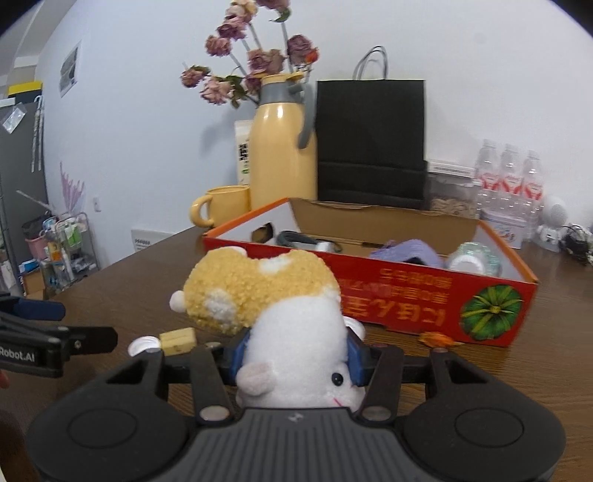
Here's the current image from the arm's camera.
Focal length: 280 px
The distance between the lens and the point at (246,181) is 24.2in.
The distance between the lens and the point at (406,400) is 6.6in.
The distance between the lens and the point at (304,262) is 5.9in.
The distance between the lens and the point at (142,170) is 39.6in.
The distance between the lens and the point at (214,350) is 4.0in.
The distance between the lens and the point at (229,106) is 29.4in.
